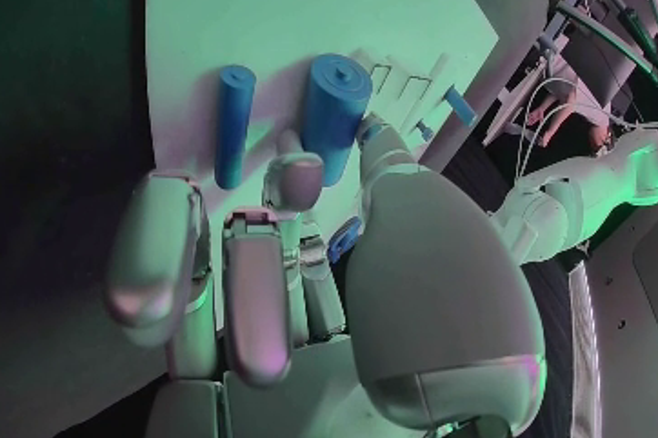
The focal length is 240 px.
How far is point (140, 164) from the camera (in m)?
0.08
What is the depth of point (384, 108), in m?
0.17
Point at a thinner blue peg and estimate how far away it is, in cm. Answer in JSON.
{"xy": [237, 122], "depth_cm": 8.9}
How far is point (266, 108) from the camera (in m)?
0.11
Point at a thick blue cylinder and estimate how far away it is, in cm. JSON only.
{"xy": [331, 117], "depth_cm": 11.2}
